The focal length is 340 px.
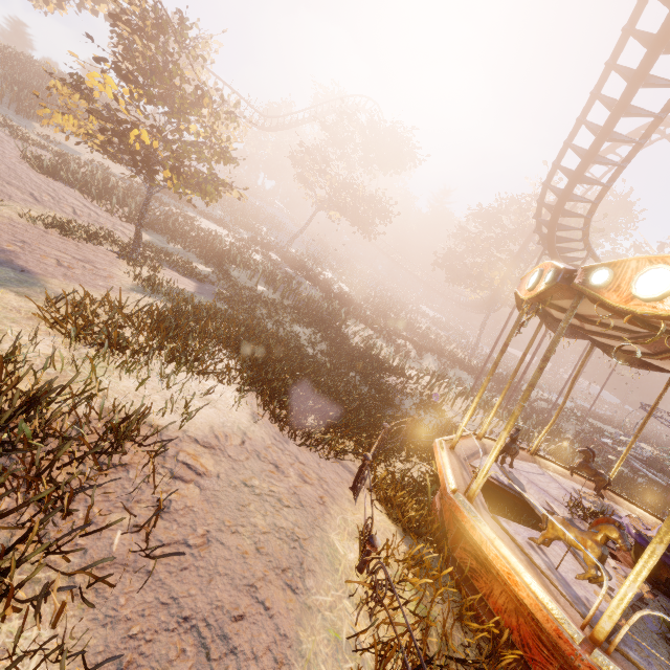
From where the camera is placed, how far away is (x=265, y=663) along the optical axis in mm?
2506

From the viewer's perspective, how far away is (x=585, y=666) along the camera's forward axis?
304cm

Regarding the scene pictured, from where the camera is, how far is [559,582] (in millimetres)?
4129

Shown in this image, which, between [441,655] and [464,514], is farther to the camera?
[464,514]

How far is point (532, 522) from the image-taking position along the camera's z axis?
8.62m

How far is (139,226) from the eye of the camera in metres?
11.6

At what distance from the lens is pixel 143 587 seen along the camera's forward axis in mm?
2492

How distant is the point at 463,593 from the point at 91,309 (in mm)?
7645

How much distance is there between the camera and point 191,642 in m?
2.33

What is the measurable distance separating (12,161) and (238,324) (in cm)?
1351

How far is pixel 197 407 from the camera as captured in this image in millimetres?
4992

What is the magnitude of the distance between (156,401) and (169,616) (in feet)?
8.92

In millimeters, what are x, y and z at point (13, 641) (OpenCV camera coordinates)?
(-1853, 1763, 1929)

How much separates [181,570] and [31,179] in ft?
56.6

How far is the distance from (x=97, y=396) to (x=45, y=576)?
1808 mm

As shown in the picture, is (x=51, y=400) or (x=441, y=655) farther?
(x=441, y=655)

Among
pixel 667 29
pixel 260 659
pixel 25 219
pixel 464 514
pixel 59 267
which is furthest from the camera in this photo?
pixel 25 219

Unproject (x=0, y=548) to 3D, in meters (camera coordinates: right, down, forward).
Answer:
(-2.26, 1.44, 2.27)

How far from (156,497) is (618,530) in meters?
5.10

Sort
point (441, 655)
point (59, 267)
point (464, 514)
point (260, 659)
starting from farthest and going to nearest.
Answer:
point (59, 267) > point (464, 514) > point (441, 655) > point (260, 659)

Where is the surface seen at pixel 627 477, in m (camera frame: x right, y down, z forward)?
(15.09, 7.37, 17.28)

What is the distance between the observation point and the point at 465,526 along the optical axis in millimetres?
4559

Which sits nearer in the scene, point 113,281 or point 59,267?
point 59,267
